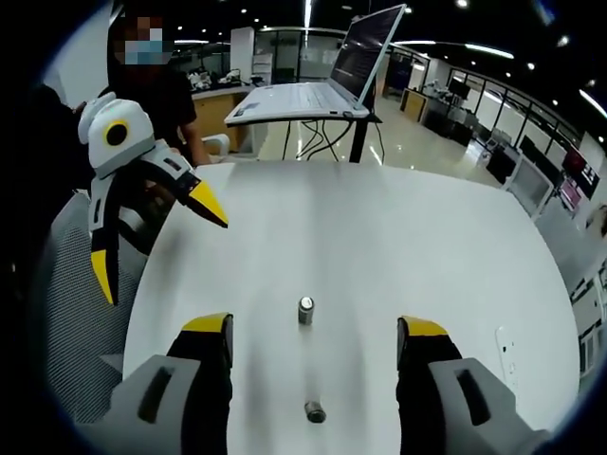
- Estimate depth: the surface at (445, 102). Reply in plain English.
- The surface at (445, 102) is at a depth of 316.4 centimeters.
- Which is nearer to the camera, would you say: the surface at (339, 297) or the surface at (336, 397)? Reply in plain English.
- Looking at the surface at (339, 297) and the surface at (336, 397), what sits nearer the lens is the surface at (336, 397).
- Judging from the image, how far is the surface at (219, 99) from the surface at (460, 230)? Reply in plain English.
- Between the surface at (219, 99) and the surface at (460, 230), the distance is 197.1 centimeters.
